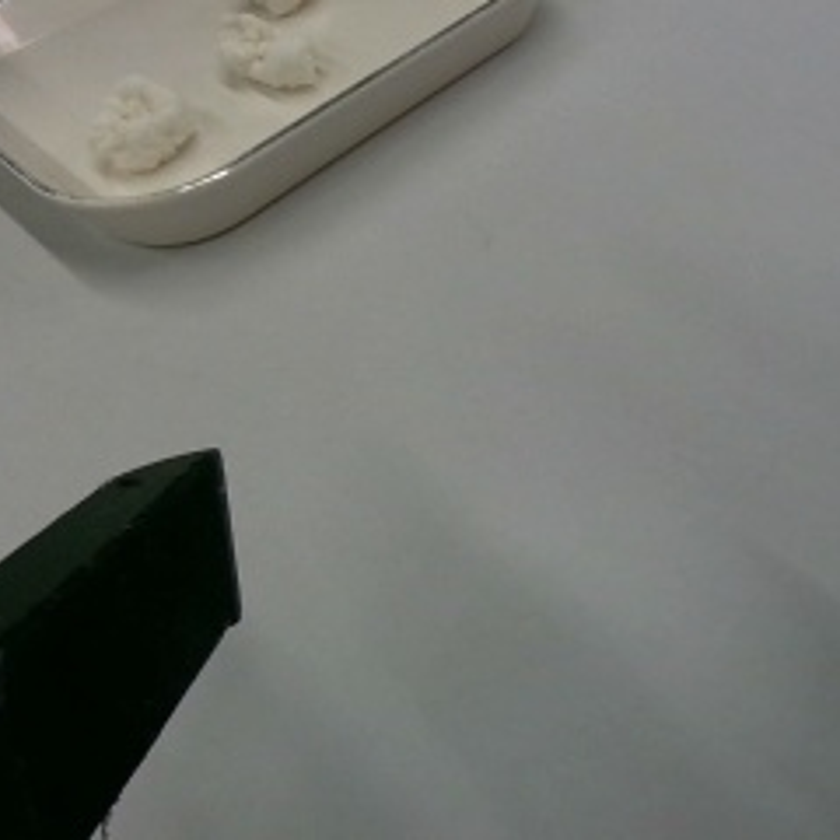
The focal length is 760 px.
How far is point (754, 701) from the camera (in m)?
0.112
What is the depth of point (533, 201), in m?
0.173
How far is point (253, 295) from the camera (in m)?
0.160
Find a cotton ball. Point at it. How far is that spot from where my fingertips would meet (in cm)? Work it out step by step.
Where the fingertips would meet: at (590, 477), depth ≈ 11.2 cm
Cotton ball: at (141, 131), depth ≈ 17.2 cm
Forward = object depth − fingertip depth = 17.2 − 11.2 = 6.0 cm
Right of the fingertips ≈ -9.7 cm
Down from the fingertips ≈ -7.5 cm
Straight-line distance = √(forward² + right² + down²) = √(6.0² + (-9.7)² + (-7.5)²) = 13.7 cm
